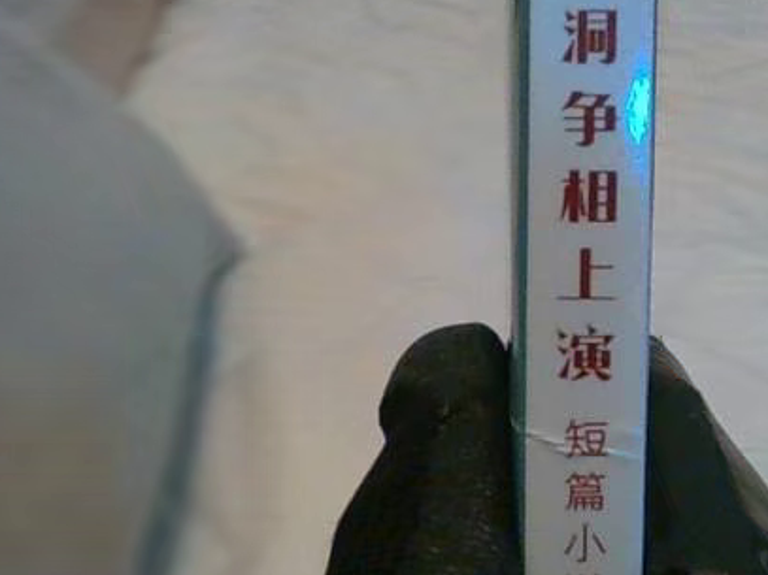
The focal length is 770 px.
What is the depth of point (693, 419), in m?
0.07
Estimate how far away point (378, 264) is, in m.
0.50
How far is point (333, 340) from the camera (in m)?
0.44
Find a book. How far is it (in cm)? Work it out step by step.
Pixel: (582, 308)
Endpoints: (514, 305), (650, 305)
Size in pixels = 650 − 514 = 136 px
Actual size ≈ 1.1 cm
Depth = focal length × actual size / size in pixels = 770 × 1.1 / 136 = 6.2 cm
